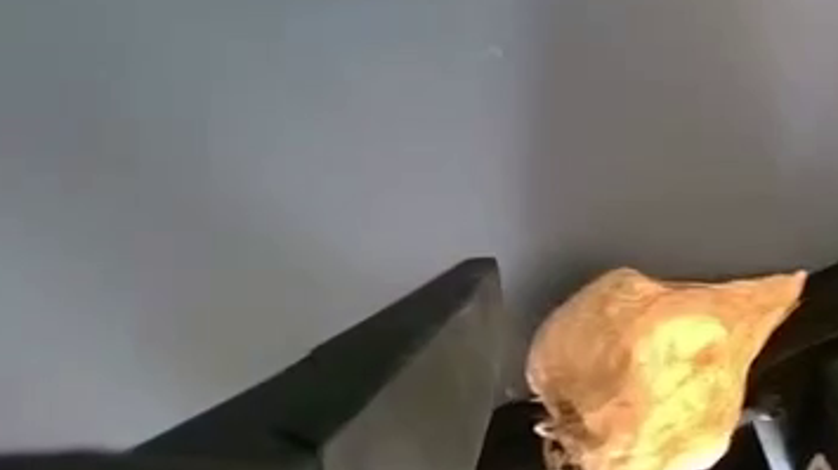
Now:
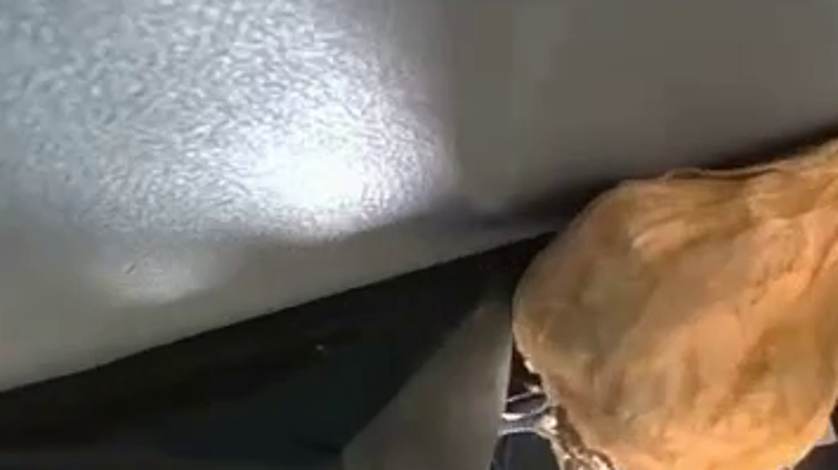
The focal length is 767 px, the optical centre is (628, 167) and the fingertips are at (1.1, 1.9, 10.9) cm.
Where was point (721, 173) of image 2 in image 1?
[670, 282]
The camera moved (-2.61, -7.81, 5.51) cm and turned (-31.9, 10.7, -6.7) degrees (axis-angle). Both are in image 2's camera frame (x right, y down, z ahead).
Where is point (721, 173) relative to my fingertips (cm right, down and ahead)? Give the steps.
In image 1: (670, 282)
Lens distortion: small
Corrected for the turn = (670, 282) rotated by (31.9, -10.7, 6.7) degrees = (532, -170)
Disparity in y = -170 - 173 = -343 px
Pixels from centre = -170 - 167 = -337 px
Depth = (focal length * move down - pixels from centre * move ahead) / disparity = (767 * (-7.81) - (-337) * 5.51) / (-343) = (-5990.27 - (-1856.87)) / (-343) = -4133.4 / (-343) = 12.1 cm
Right of the camera = (x - centre x) * depth / focal length = (721 - 628) * 12.1 / 767 = 1.5 cm
Down from the camera = (y - centre y) * depth / focal length = (173 - 167) * 12.1 / 767 = 0.1 cm
Offset = (right, down, depth) - fingertips = (1.5, 0.1, 12.1) - (1.1, 1.9, 10.9) = (0.4, -1.8, 1.2) cm
If I closed now, would that point be between the fingertips? no
